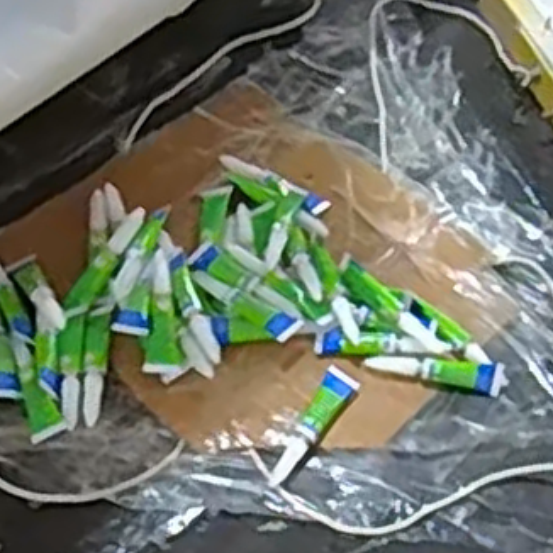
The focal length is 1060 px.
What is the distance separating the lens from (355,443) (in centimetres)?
61.3

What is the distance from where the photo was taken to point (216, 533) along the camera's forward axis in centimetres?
58.2

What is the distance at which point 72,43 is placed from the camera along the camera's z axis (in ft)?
1.972

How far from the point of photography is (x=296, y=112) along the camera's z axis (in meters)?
0.784

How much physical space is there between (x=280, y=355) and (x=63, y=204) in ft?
0.613

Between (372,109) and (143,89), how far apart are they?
16.6 centimetres

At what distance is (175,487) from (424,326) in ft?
0.582

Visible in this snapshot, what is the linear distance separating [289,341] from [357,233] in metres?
0.097

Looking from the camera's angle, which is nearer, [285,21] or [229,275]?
[229,275]

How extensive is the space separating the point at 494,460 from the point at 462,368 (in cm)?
6.0

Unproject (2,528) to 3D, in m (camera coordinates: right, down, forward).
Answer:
(-0.149, 0.138, 0.588)

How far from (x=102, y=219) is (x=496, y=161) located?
27.6cm

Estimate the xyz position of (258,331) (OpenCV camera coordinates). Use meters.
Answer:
(-0.010, 0.034, 0.646)

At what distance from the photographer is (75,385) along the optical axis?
24.92 inches

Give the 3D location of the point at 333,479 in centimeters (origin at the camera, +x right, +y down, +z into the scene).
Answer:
(3.2, 11.6, 60.1)

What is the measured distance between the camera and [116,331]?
2.111 ft

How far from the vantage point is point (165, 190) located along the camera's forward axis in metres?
0.718

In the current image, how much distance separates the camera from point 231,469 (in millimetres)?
605

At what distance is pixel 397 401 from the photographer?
2.065 feet
